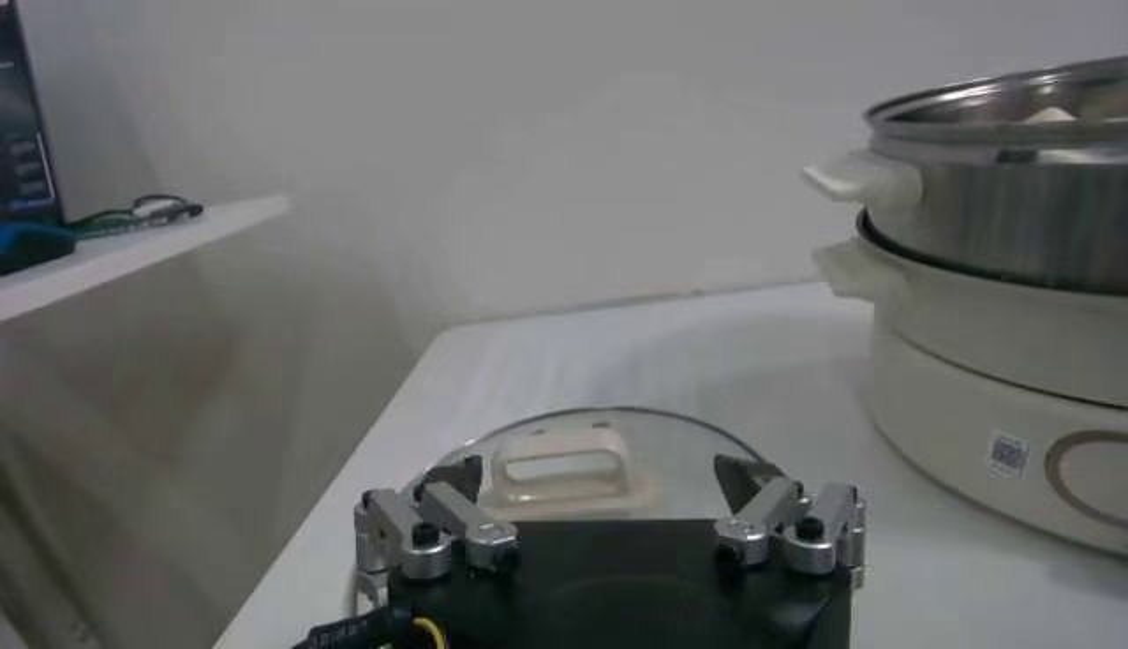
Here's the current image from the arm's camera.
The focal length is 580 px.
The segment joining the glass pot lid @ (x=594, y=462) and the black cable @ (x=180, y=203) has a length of 507 mm.
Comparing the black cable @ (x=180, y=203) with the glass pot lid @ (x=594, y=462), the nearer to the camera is the glass pot lid.
